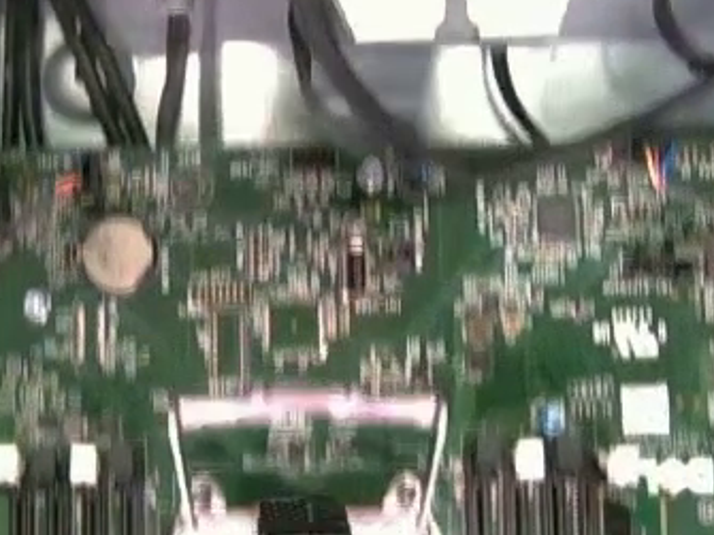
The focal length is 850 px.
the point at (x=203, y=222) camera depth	0.235 metres.
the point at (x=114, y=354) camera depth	0.233 metres.
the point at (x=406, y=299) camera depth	0.241 metres.
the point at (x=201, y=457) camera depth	0.236 metres.
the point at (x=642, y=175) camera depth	0.247 metres.
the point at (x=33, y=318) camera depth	0.231 metres.
